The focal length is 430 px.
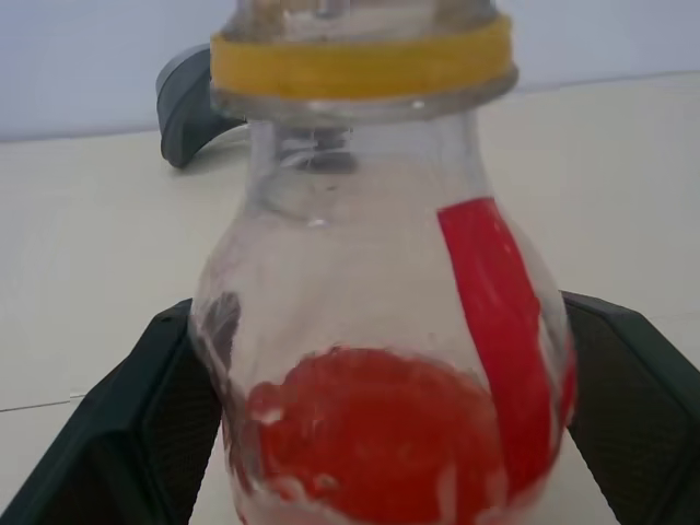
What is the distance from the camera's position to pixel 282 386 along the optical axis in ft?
0.254

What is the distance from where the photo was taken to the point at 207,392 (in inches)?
3.17

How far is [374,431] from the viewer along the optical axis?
0.070 meters

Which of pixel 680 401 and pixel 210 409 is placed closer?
pixel 680 401

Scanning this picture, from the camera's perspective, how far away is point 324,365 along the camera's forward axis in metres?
0.079

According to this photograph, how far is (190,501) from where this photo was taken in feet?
0.240

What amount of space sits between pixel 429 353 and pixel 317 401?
0.022 m

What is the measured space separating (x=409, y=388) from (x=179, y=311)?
44mm

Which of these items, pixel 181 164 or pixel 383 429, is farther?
pixel 181 164

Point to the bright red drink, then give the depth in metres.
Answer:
(377, 436), 0.070 metres

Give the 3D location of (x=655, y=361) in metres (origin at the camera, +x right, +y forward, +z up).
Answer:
(0.046, 0.064, -0.015)

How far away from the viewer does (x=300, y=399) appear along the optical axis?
7.5 cm

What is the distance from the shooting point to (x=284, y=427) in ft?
0.242

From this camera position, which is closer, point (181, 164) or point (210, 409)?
point (210, 409)

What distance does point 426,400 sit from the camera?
7.1 cm

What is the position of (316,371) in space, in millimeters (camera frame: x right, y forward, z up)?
(-6, 79, -19)
